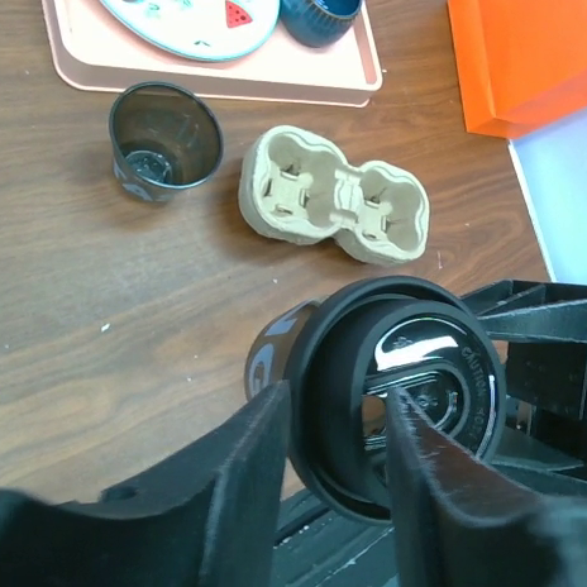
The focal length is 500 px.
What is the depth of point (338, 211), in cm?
51.1
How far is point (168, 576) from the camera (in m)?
0.053
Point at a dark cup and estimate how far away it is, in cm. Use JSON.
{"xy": [166, 132], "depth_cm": 45.4}
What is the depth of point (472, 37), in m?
0.715
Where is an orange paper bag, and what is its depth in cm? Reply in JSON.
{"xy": [537, 60], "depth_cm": 63.2}
